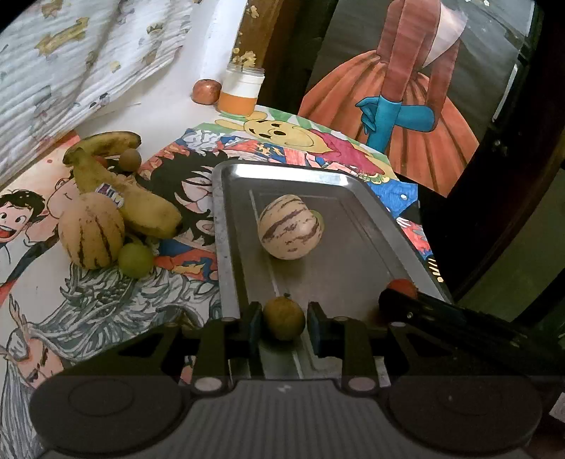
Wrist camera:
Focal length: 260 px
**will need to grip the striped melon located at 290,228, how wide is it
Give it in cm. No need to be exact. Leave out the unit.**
5

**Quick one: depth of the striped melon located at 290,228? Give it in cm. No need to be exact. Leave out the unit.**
19

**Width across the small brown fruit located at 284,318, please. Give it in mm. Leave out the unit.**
24

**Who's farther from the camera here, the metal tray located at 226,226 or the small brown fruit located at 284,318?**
metal tray

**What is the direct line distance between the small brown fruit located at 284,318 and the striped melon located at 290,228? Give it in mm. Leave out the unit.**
68

